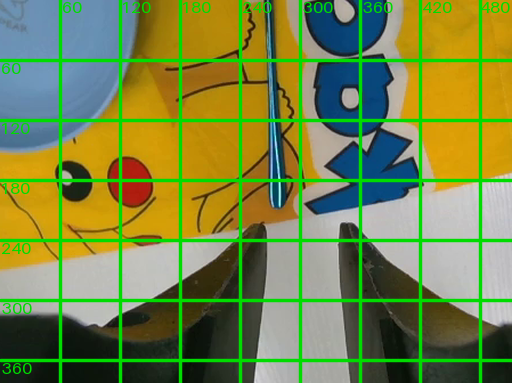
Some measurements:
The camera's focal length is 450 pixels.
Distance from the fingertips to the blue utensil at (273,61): 5.2 inches.
